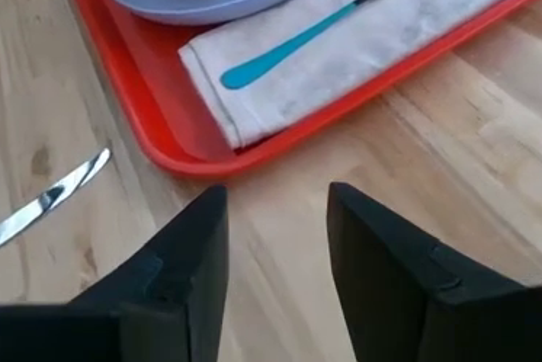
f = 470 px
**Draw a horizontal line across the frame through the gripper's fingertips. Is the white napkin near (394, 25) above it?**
Yes

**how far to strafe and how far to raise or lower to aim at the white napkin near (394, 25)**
102mm right, 3mm up

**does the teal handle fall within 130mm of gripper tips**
No

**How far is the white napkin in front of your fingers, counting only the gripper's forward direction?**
~232mm

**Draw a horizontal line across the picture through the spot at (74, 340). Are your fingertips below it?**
No

